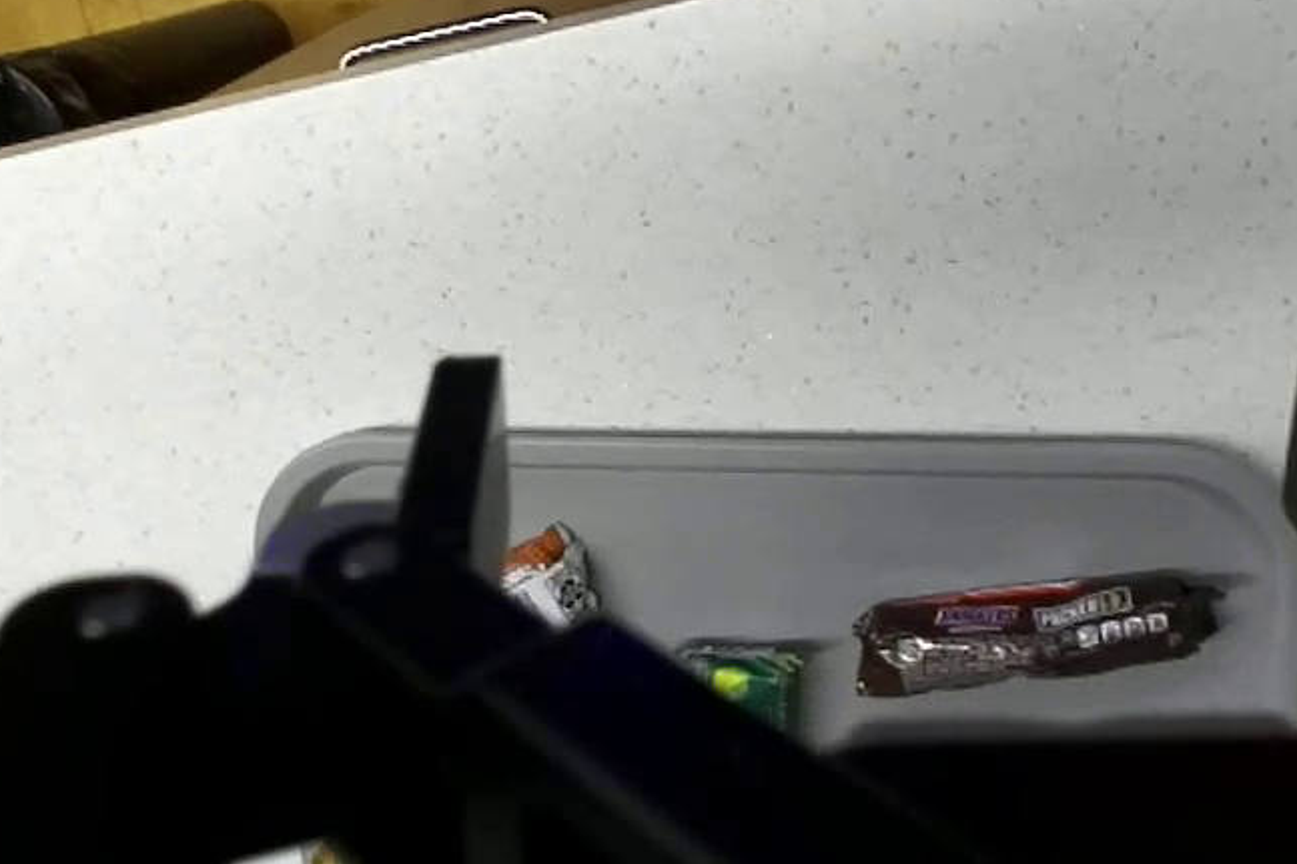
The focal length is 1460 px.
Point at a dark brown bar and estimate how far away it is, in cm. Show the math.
Location: (1031, 632)
Endpoints: (860, 652), (1217, 612)
Size in pixels = √((1217 - 860)² + (652 - 612)²) = 359 px
Physical size ≈ 13.4 cm
Distance from the camera = focal length × physical size / size in pixels = 1460 × 13.4 / 359 = 54.5 cm
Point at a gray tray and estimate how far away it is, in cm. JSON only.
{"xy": [732, 518], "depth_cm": 58.8}
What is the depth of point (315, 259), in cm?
58.3
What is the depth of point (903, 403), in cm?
56.5
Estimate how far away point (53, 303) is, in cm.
60.7
